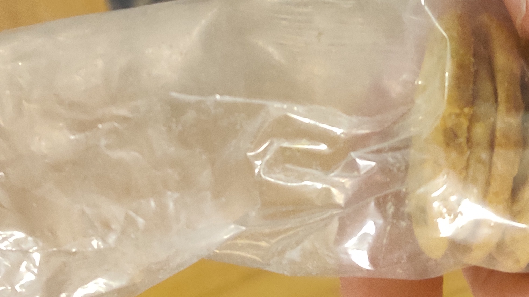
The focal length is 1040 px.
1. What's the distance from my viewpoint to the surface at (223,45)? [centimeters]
Estimated at 20.3 centimetres.
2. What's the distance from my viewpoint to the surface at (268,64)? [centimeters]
Estimated at 20.2 centimetres.
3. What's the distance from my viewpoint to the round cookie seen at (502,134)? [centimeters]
Estimated at 18.4 centimetres.
